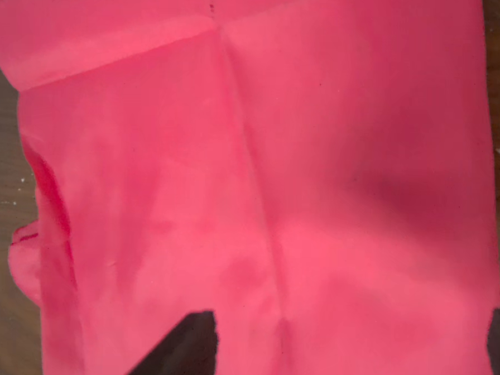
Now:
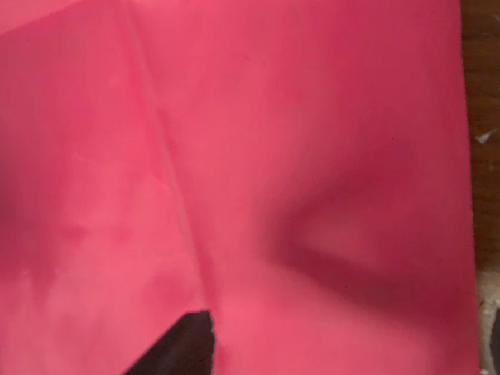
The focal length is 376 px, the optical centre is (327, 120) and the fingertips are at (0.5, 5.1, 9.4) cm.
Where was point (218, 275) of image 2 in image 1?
[287, 260]
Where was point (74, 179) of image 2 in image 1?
[166, 182]
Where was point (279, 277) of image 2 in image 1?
[339, 260]
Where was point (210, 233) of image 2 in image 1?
[282, 225]
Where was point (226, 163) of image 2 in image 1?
[298, 167]
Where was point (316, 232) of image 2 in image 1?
[372, 223]
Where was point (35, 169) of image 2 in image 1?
[131, 173]
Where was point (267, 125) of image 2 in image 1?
[333, 137]
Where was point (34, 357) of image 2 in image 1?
[116, 337]
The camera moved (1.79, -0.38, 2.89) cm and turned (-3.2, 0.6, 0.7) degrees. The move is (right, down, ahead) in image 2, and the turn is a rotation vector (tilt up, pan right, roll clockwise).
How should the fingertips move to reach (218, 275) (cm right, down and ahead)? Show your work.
In image 1: (287, 260)
Lens distortion: small
With the camera's turn undone = (287, 260) rotated by (3.2, -0.6, -0.7) degrees = (285, 237)
Parallax in x = 285 − 218 = 67 px
Pixels from centre = 285 − 327 = -42 px
Depth = (focal length × move right − pixels from centre × move ahead) ÷ parallax = (376 × 1.79 − (-42) × 2.89) ÷ 67 = (673.04 − (-121.38)) ÷ 67 = 794.42 ÷ 67 = 11.9 cm
Right of the camera ≈ -3.5 cm
Down from the camera ≈ 4.6 cm
Offset = (right, down, depth) − fingertips = (-3.5, 4.6, 11.9) − (0.5, 5.1, 9.4) = (-4.0, -0.5, 2.5) cm
Would closing now pinch that exact spot? no
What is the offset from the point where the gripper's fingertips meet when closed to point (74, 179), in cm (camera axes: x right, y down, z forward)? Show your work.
In image 1: (166, 182)
Lens distortion: small
With the camera's turn undone = (166, 182) rotated by (3.2, -0.6, -0.7) degrees = (163, 163)
Parallax in x = 163 − 74 = 89 px
Pixels from centre = 163 − 327 = -164 px
Depth = (focal length × move right − pixels from centre × move ahead) ÷ parallax = (376 × 1.79 − (-164) × 2.89) ÷ 89 = (673.04 − (-473.96)) ÷ 89 = 1147 ÷ 89 = 12.9 cm
Right of the camera = (x − centre x) × depth ÷ focal length = (74 − 327) × 12.9 ÷ 376 = -8.7 cm
Down from the camera = (y − centre y) × depth ÷ focal length = (179 − 120) × 12.9 ÷ 376 = 2.0 cm
Offset = (right, down, depth) − fingertips = (-8.7, 2.0, 12.9) − (0.5, 5.1, 9.4) = (-9.2, -3.1, 3.5) cm
Would closing now pinch that exact spot? no
